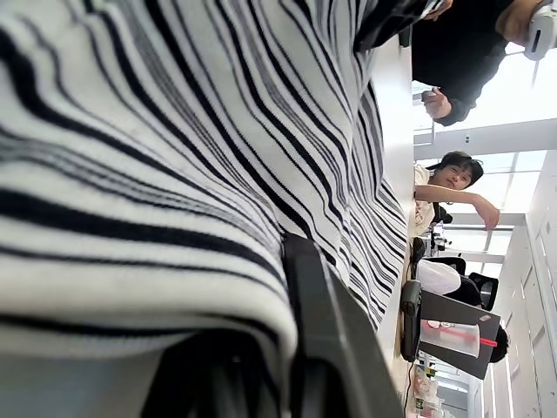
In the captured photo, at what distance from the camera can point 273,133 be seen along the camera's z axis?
0.320ft

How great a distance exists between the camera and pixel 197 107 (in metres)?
0.080

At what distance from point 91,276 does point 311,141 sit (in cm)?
8.6

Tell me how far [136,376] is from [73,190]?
4.5cm

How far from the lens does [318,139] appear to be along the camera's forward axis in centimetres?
11.0

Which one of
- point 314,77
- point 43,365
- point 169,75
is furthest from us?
point 314,77

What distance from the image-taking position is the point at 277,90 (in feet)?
0.322

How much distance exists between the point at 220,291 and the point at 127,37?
0.068 meters

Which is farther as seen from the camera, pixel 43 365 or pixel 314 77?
pixel 314 77

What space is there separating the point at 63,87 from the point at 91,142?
0.042ft

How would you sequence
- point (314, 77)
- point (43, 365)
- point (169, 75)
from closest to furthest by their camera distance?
point (43, 365)
point (169, 75)
point (314, 77)

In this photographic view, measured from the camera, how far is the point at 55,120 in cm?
6.1

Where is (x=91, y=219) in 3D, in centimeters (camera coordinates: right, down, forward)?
(-4.3, -0.1, 6.2)

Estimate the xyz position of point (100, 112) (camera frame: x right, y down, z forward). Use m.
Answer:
(-0.044, -0.028, 0.066)

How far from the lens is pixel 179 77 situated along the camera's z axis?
7.8cm

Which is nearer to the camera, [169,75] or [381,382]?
[381,382]

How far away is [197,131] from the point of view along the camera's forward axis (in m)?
0.079

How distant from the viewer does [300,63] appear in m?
0.101

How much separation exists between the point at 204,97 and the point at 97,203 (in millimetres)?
44

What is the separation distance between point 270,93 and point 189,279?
2.83 inches

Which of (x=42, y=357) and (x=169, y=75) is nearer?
(x=42, y=357)

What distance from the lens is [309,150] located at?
0.106 m

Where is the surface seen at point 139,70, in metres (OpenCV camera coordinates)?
(-0.037, -0.041, 0.071)
